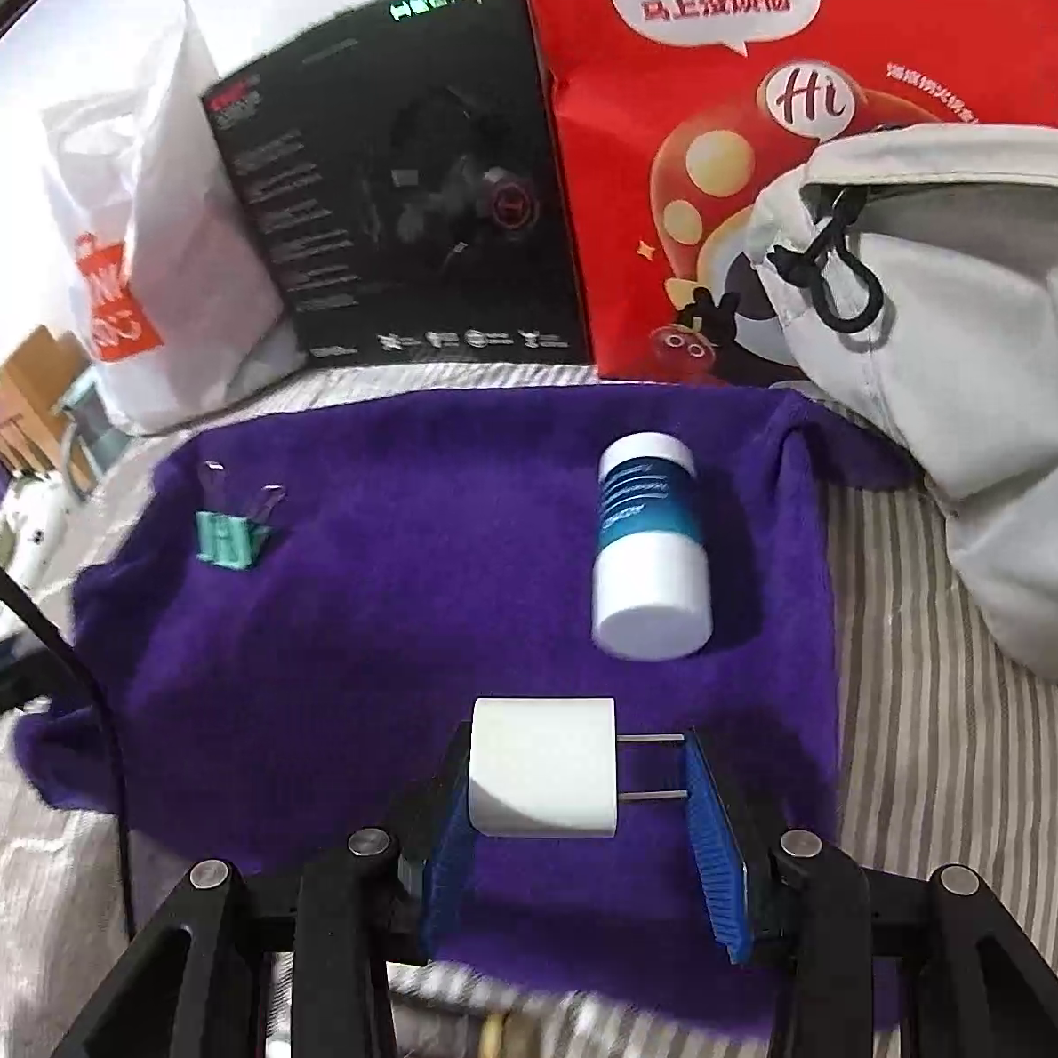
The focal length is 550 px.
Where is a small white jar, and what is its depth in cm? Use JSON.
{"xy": [651, 569], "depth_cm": 15.8}
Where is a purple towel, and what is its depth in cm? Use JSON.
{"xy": [419, 581], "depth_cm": 21.1}
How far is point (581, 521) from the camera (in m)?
0.215
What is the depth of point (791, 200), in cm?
12.8
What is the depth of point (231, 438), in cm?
25.1
